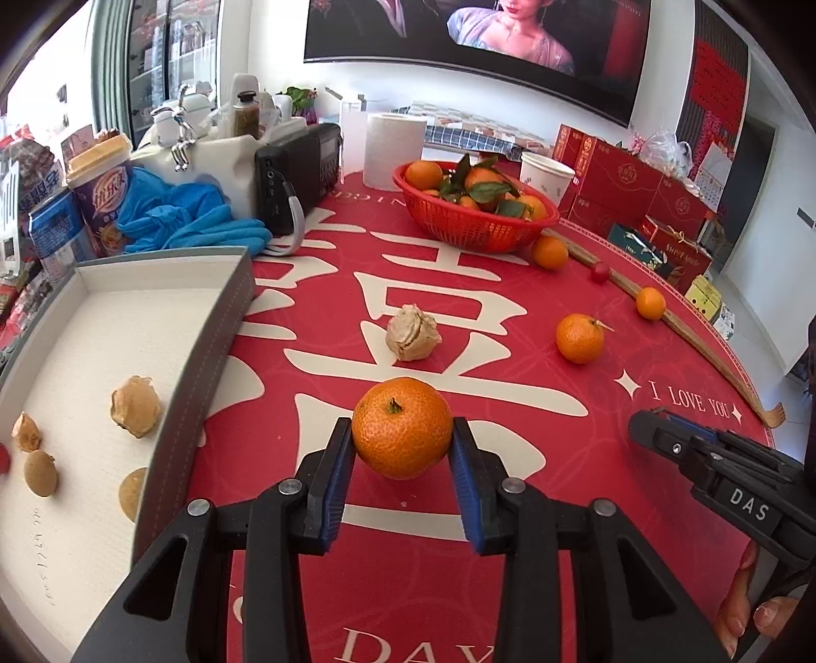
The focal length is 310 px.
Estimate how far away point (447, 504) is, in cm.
12.7
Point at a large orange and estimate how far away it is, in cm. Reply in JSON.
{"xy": [401, 427], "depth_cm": 9.7}
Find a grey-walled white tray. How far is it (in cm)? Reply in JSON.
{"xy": [213, 347], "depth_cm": 14.3}
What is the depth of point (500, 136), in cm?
115.3
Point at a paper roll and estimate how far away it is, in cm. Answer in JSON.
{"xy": [392, 151], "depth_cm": 32.5}
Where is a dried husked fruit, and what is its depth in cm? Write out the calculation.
Pixel: (411, 333)
Endpoints: (392, 316), (431, 352)
Size in pixels = √((431 − 392)² + (352 − 316)²) = 53 px
True size ≈ 2.9 cm
Distance from the camera = focal length × true size ÷ size in pixels = 310 × 2.9 ÷ 53 = 17.0 cm
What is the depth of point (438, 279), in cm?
23.7
